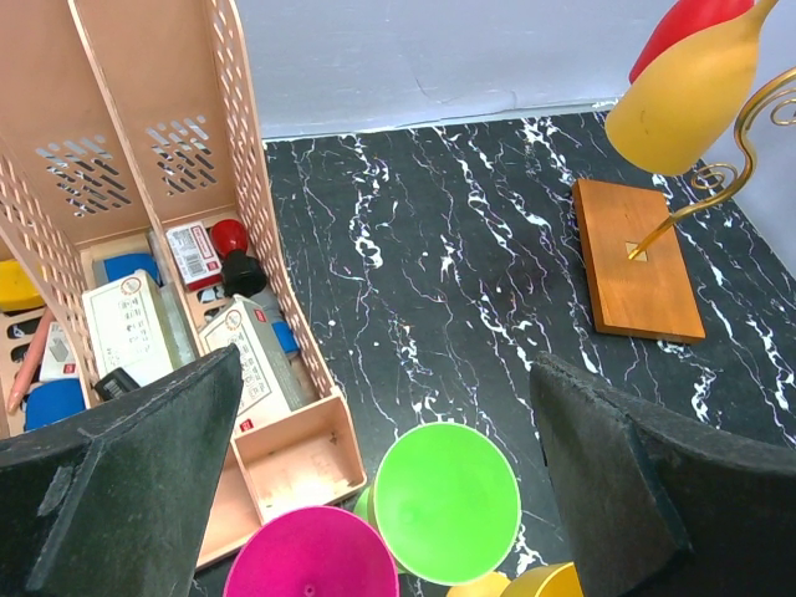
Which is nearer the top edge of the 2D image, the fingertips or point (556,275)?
point (556,275)
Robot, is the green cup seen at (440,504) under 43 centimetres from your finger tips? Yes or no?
yes
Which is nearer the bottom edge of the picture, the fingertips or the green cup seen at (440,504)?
the green cup seen at (440,504)
